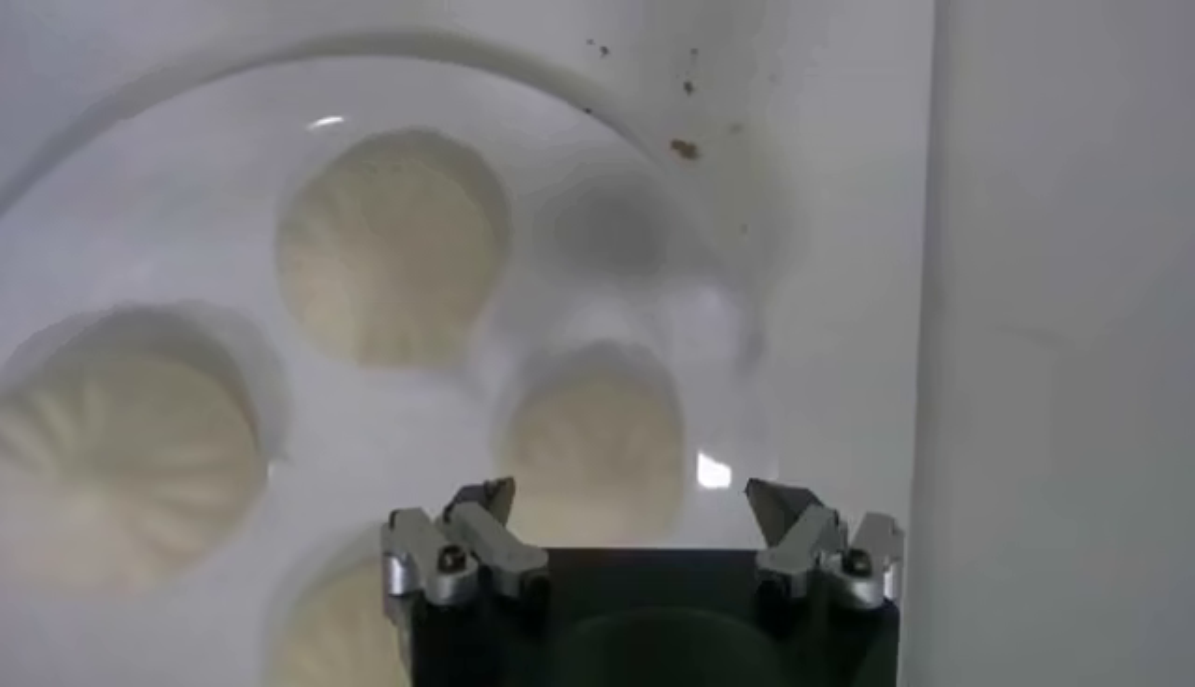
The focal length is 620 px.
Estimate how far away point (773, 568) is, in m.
0.153
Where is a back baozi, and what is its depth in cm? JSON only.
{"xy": [598, 439], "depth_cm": 27.8}
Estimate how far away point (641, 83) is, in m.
0.282
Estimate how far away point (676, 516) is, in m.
0.292
